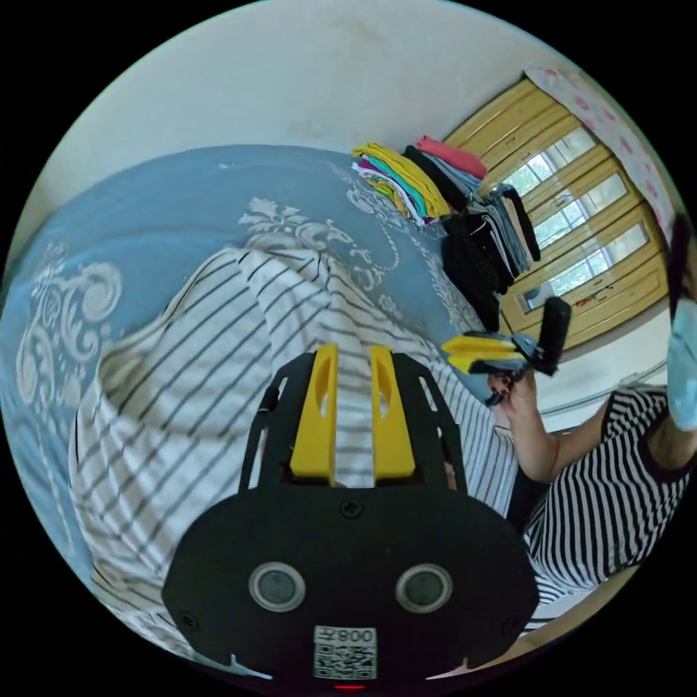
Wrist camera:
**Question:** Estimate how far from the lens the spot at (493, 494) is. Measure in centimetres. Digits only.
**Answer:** 35.7

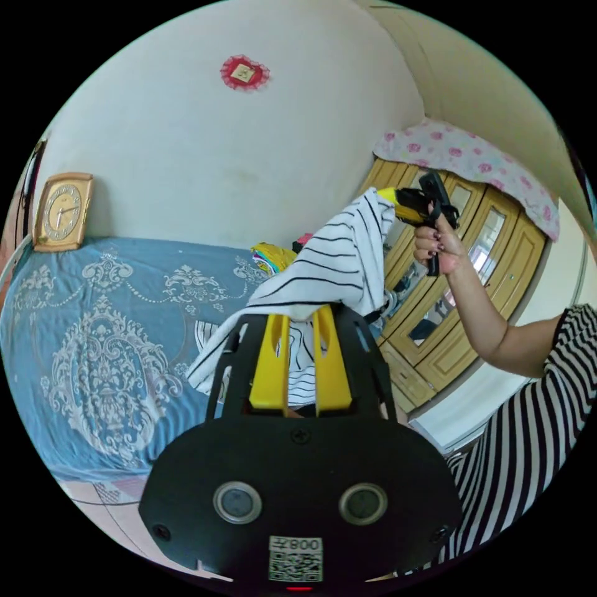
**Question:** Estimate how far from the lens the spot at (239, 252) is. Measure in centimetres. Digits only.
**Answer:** 126.3

